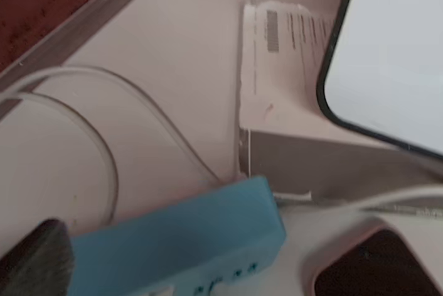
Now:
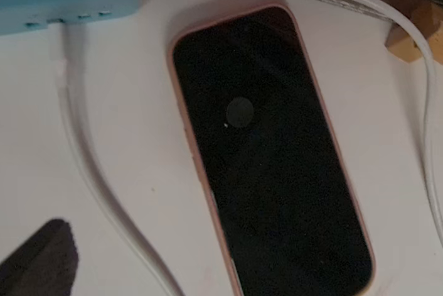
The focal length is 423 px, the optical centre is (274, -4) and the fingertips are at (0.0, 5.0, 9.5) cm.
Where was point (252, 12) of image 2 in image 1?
[366, 238]
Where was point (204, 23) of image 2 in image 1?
[331, 258]
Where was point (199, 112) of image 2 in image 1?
out of view
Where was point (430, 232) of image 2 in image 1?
out of view
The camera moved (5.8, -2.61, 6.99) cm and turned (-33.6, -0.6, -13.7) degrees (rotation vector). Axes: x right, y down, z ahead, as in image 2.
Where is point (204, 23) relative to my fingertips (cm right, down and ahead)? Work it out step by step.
In image 1: (331, 258)
Lens distortion: small
Corrected for the turn = (331, 258) rotated by (33.6, 0.6, 13.7) degrees = (300, -10)
Parallax in x = 300 − 204 = 96 px
Pixels from centre = 300 − 274 = 26 px
Depth = (focal length × move right − pixels from centre × move ahead) ÷ parallax = (423 × 5.8 − 26 × 6.99) ÷ 96 = (2453.4 − 181.74) ÷ 96 = 2271.66 ÷ 96 = 23.7 cm
Right of the camera = (x − centre x) × depth ÷ focal length = (204 − 274) × 23.7 ÷ 423 = -3.9 cm
Down from the camera = (y − centre y) × depth ÷ focal length = (23 − (-4)) × 23.7 ÷ 423 = 1.5 cm
Offset = (right, down, depth) − fingertips = (-3.9, 1.5, 23.7) − (0.0, 5.0, 9.5) = (-3.9, -3.5, 14.2) cm
If I closed now, would that point be between the fingertips? no
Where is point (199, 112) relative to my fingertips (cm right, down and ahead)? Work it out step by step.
In image 1: out of view, so can't triangulate
Estimated depth ≈ 21.3 cm
Right of the camera ≈ -3.8 cm
Down from the camera ≈ 5.5 cm
Offset = (right, down, depth) − fingertips = (-3.8, 5.5, 21.3) − (0.0, 5.0, 9.5) = (-3.8, 0.5, 11.8) cm
If I closed now, would that point be between the fingertips? no
